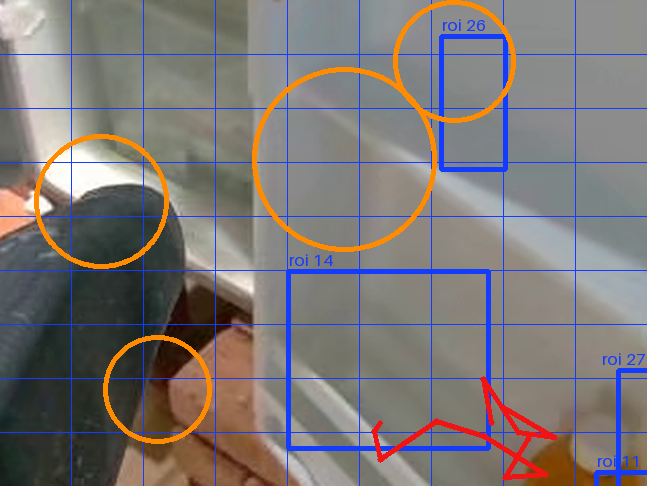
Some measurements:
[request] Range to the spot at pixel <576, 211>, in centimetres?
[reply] 38.5
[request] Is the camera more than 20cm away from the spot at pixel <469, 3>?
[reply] Yes
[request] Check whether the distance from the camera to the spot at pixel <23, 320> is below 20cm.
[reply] Yes
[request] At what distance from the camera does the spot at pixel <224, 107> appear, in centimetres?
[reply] 86.1
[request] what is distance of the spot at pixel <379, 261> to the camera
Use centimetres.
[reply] 59.3
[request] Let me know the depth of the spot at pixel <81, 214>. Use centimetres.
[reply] 8.6
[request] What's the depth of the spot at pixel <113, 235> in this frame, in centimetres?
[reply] 8.5
